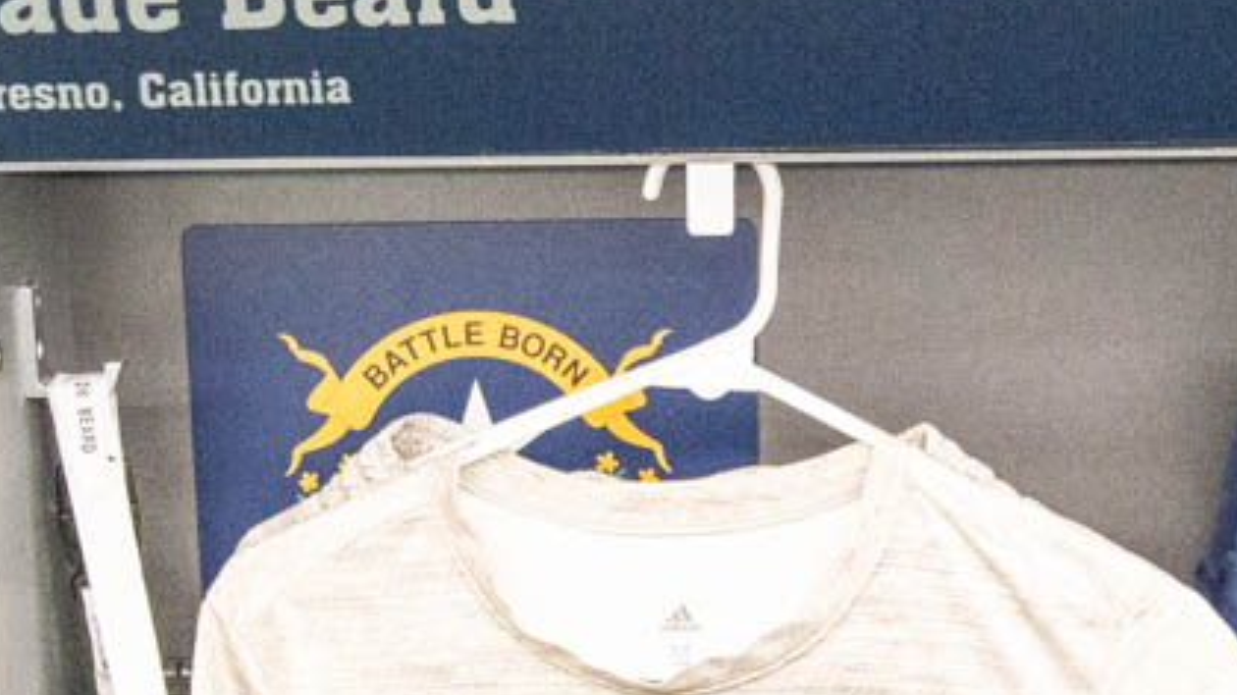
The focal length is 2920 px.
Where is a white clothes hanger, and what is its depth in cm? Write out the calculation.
Location: (705, 354)
Endpoints: (460, 466), (781, 242)
Size in pixels = √((781 - 460)² + (466 - 242)²) = 391 px
True size ≈ 17.0 cm
Distance = focal length × true size / size in pixels = 2920 × 17.0 / 391 = 127.0 cm
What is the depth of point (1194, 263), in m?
1.46
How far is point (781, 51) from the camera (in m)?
1.21
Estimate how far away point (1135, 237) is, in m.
1.46
